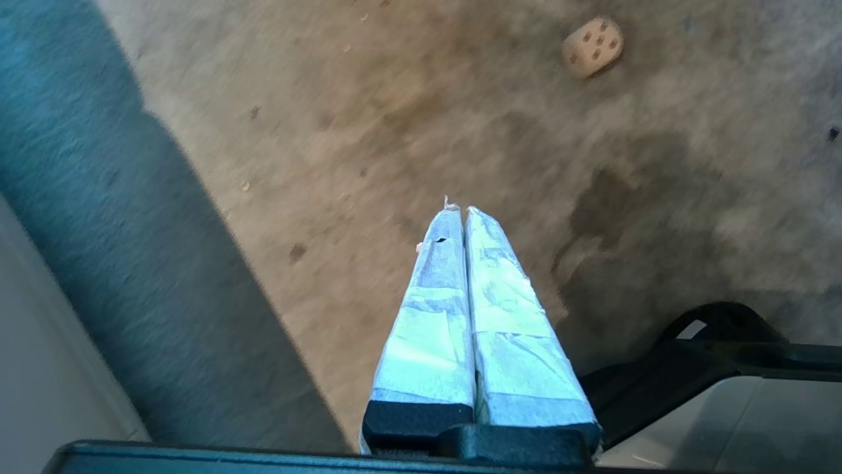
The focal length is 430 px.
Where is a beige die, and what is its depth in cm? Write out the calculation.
Position in the image: (592, 48)
Endpoints: (580, 27), (606, 65)
Size in the image = √((606 − 580)² + (65 − 27)²) = 46 px
Physical size ≈ 5.2 cm
Depth = focal length × physical size ÷ size in the image = 430 × 5.2 ÷ 46 = 48.6 cm
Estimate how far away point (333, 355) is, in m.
0.604
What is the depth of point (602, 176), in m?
0.553
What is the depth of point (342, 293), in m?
0.590
